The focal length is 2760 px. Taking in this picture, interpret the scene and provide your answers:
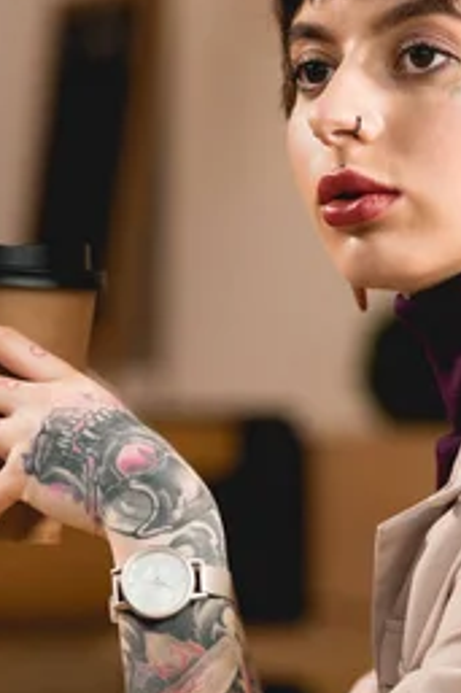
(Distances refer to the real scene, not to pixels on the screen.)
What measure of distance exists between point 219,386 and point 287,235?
466 mm

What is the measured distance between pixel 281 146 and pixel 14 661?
2235 millimetres

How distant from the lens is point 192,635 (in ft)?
4.72

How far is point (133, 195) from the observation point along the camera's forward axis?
6.55 metres

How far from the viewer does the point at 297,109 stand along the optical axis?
1.57 m

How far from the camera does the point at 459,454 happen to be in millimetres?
1494

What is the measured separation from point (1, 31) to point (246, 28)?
1423mm

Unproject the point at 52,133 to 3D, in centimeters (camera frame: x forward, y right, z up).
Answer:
(688, -44, 53)

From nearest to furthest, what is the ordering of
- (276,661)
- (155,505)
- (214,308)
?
(155,505), (276,661), (214,308)

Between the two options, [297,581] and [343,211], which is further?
[297,581]

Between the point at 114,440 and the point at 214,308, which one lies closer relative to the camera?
the point at 114,440

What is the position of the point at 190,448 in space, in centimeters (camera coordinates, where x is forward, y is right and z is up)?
(481, -7, -18)

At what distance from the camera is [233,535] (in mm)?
4897

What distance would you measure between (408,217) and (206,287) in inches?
192

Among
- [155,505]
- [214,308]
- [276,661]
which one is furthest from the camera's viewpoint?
[214,308]

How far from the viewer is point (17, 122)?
729 centimetres

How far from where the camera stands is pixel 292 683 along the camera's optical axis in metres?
4.64

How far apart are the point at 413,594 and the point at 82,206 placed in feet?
17.2

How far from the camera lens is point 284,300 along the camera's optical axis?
600 centimetres

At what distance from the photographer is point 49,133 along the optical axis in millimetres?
6894

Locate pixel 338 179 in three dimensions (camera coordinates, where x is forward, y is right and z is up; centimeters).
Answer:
(148, 6, 9)

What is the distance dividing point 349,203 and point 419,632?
24 cm

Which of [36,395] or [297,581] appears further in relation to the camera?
[297,581]
